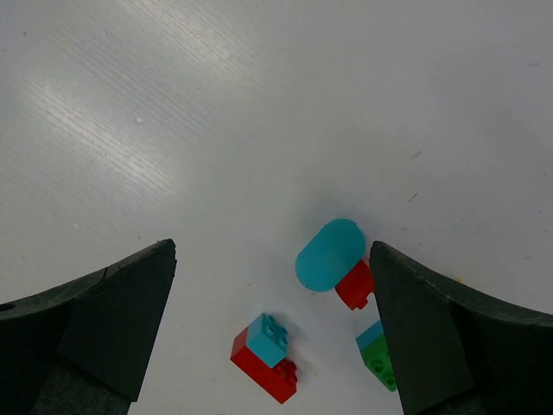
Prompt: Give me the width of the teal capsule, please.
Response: 3.8 centimetres

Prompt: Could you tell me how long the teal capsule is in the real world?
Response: 6.2 centimetres

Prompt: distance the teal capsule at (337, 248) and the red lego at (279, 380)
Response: 13.0 centimetres

